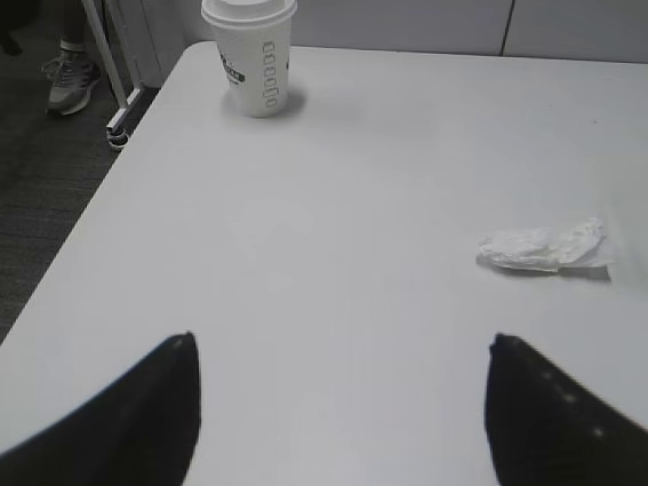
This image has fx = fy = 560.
By what amount is point 464,47 deeper than point 447,416 (centimetres)? Digits only. Answer: 31.4
What distance is point 190,400 from the camera at (centimetres)? Digits only. Answer: 11.4
How far does point 191,480 lie from the point of view of this shot (centimetres)? Digits only. Answer: 34.4
How distant is point 447,416 from point 175,126 (centimetres)? Digits only. Answer: 40.1
